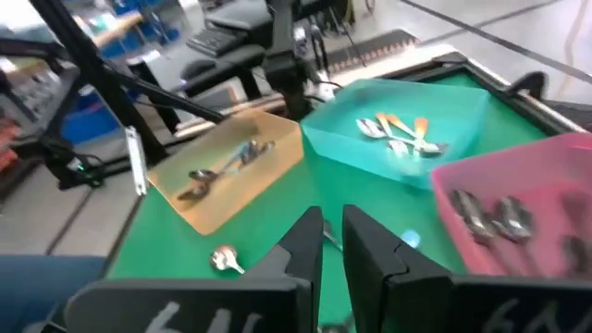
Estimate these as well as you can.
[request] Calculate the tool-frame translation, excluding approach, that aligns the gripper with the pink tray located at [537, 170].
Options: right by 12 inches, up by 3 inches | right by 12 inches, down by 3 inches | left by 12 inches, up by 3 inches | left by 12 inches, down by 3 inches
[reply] right by 12 inches, down by 3 inches
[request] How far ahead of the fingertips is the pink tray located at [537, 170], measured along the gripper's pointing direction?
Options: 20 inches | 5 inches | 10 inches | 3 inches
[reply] 10 inches
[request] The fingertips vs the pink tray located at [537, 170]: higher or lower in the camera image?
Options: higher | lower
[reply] lower
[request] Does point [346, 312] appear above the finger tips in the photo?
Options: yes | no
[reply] no
